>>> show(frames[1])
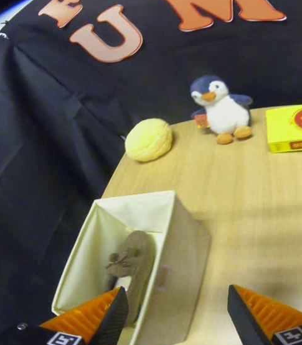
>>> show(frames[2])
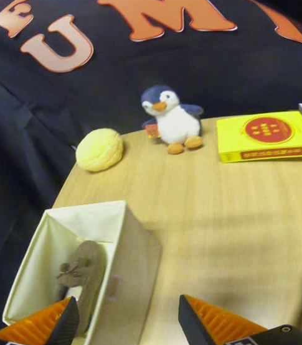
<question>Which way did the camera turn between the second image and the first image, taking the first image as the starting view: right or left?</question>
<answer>right</answer>
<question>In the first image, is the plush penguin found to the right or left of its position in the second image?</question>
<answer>right</answer>
